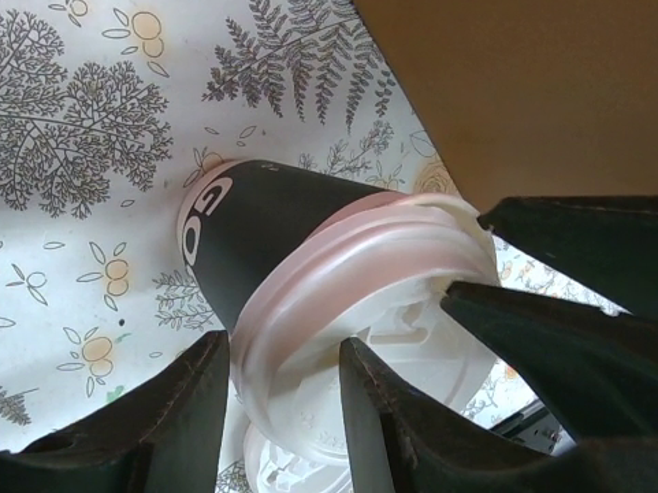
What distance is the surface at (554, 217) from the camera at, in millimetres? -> 148 mm.
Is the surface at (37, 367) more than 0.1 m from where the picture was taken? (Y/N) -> Y.
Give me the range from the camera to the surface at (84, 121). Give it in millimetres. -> 194 mm.
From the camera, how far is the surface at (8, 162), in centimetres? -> 18.2 cm.
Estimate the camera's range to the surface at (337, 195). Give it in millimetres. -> 172 mm.
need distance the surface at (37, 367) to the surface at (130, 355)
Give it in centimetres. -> 3.9 cm.
